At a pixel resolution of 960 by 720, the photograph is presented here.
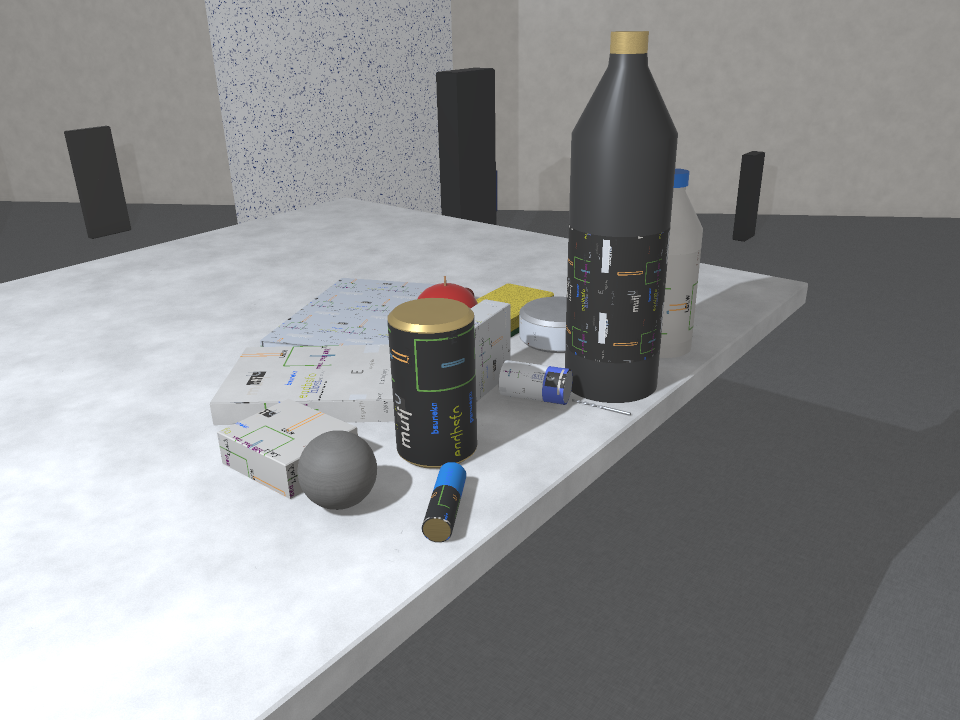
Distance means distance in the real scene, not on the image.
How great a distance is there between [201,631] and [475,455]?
9.87 inches

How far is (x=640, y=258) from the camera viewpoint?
0.66m

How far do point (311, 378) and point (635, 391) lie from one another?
0.974 ft

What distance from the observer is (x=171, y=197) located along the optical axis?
4.31m

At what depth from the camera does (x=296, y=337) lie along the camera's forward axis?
2.749 ft

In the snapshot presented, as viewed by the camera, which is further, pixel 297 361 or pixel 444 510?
pixel 297 361

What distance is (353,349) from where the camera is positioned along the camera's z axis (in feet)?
2.57

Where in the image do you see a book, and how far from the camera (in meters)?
[309,382], 0.715 meters

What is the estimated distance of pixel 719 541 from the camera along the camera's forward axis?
1544mm

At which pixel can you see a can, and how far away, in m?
[433, 381], 0.583 m

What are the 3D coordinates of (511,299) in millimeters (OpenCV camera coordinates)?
(36, -69, 899)

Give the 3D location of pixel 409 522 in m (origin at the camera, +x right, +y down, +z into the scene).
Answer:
(-0.050, 0.115, 0.555)

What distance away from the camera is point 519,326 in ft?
2.78

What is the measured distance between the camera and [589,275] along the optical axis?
67.5 centimetres

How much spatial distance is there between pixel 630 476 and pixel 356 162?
1.22 m

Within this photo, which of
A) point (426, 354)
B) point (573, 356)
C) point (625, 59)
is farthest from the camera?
point (573, 356)

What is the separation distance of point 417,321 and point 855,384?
191.8cm

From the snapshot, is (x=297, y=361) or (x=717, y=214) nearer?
(x=297, y=361)

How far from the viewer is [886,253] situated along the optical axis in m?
3.25
